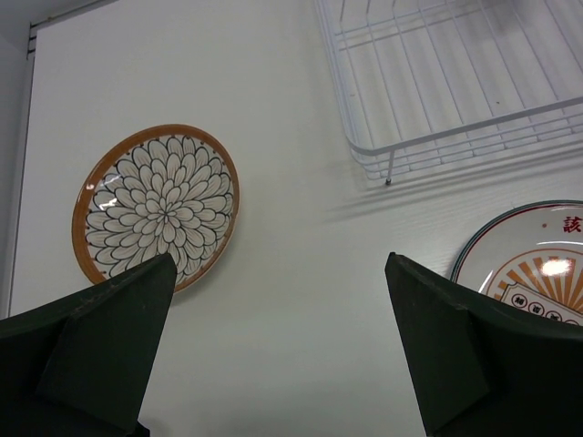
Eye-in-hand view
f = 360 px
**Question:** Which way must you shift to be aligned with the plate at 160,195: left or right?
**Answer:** Left

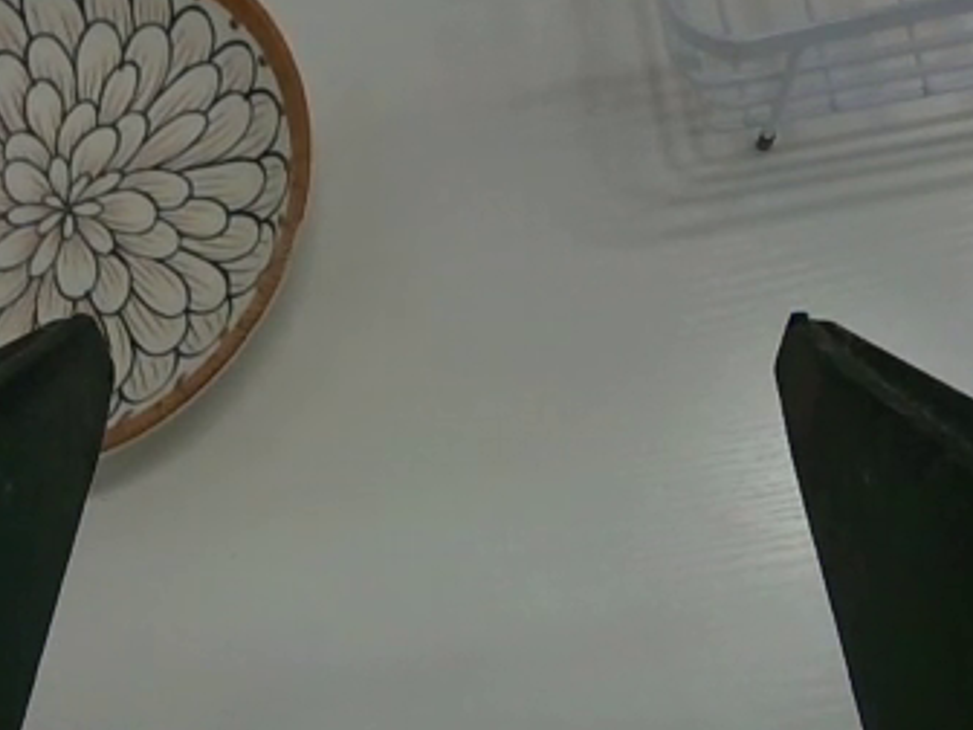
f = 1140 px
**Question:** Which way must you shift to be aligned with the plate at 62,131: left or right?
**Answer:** Left

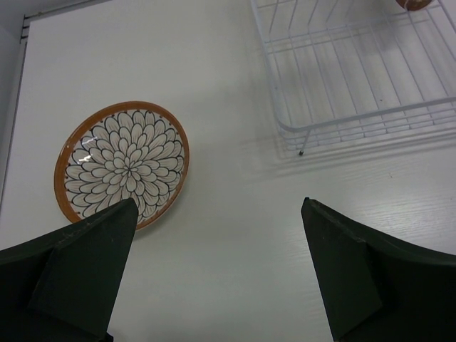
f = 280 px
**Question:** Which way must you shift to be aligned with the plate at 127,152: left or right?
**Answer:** Left

